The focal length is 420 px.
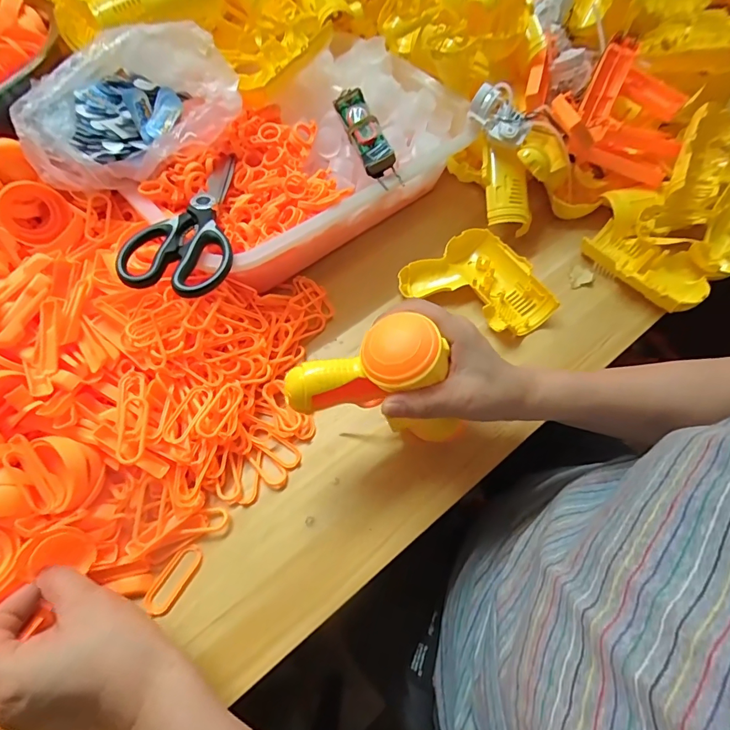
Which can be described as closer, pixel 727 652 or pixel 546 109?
pixel 727 652

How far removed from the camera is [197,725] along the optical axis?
244mm

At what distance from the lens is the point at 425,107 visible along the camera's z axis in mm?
503

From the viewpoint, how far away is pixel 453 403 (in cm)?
28.7

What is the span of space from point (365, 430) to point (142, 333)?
211mm

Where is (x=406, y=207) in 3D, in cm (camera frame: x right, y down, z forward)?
(4.9, -19.0, 51.0)

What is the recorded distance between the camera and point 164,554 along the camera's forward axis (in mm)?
342

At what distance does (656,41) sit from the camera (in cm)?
58.3

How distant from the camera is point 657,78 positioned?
20.02 inches

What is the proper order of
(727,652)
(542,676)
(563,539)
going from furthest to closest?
(563,539), (542,676), (727,652)

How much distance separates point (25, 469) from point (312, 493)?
22.1cm

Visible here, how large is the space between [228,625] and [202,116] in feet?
1.433

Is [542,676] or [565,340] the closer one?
[542,676]

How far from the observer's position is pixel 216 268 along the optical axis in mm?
368

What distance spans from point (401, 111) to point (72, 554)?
54.6cm

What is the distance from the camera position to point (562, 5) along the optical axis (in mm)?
527

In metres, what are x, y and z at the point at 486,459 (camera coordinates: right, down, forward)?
(0.109, 0.085, 0.382)

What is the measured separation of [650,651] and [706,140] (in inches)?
21.36

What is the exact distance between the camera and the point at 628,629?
195 mm

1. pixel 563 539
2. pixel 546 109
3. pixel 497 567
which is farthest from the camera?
pixel 546 109

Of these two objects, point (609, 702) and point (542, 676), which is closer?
point (609, 702)

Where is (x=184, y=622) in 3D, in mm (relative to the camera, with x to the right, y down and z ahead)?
(-139, 198, 325)

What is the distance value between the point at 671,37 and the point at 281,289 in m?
0.645
